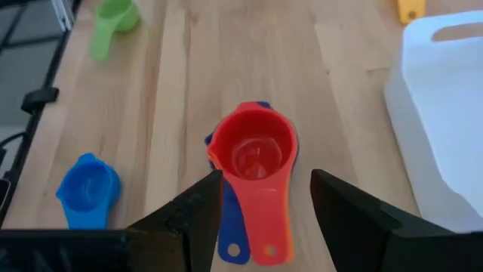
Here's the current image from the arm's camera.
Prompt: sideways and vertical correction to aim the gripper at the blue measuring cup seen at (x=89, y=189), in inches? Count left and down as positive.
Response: (7.4, 3.9)

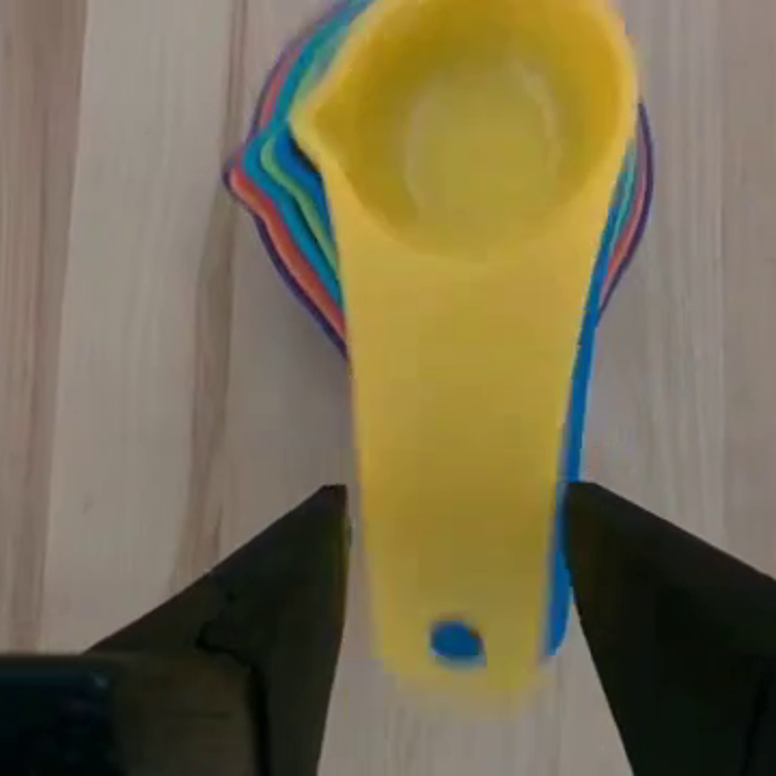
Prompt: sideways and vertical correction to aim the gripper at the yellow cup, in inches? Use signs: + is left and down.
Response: (-0.1, -2.3)

